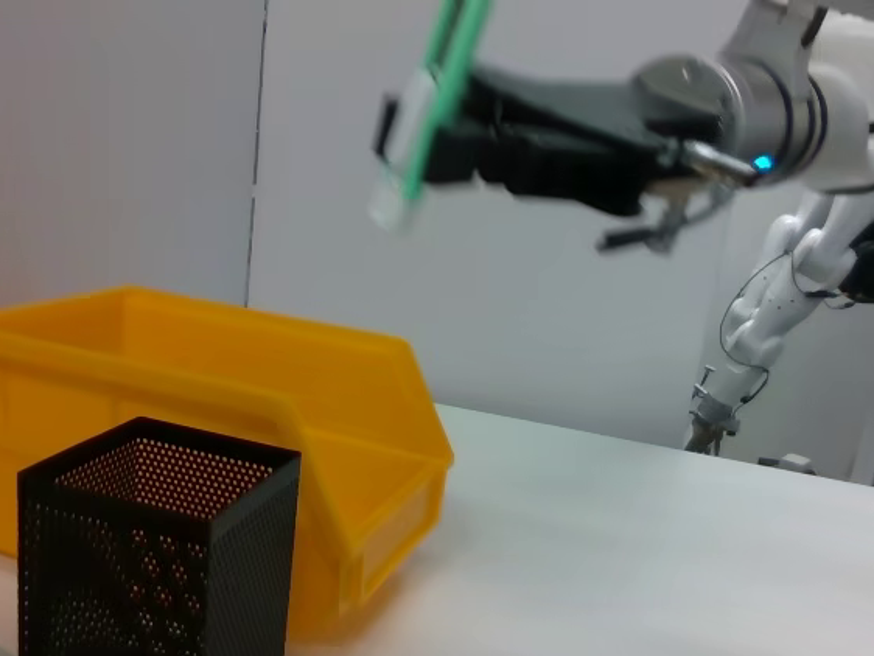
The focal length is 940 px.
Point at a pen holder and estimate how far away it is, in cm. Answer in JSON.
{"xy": [157, 577], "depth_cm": 30.3}
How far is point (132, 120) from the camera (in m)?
0.652
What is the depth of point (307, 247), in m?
0.850
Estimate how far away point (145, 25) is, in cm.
64.8
